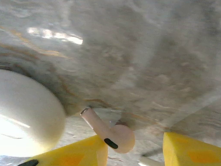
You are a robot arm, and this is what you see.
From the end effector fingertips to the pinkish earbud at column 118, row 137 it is 1.4cm.
